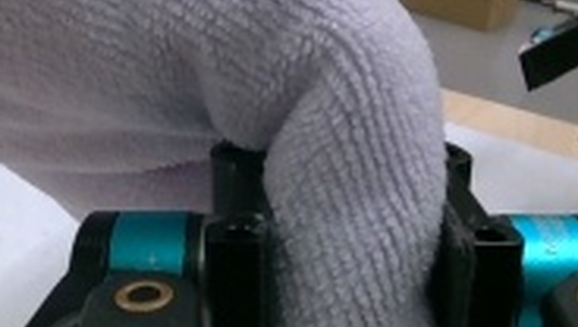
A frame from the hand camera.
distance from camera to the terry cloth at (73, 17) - 3.3 inches
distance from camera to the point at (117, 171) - 4.4 inches
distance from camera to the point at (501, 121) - 20.5 inches
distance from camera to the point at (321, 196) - 3.2 inches
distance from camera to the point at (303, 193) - 3.2 inches
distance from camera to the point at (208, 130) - 3.7 inches
